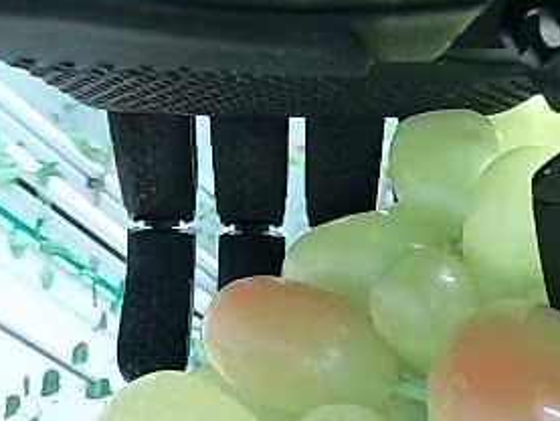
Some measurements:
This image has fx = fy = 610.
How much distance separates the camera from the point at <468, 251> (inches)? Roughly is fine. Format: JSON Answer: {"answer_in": 3}
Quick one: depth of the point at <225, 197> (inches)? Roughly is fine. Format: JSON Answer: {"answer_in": 5}
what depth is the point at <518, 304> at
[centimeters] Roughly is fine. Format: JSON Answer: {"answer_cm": 7}
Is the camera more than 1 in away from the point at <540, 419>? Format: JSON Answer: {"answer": true}
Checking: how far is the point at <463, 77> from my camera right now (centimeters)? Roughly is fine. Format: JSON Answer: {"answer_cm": 8}
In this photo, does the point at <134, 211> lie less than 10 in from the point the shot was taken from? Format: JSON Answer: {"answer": true}
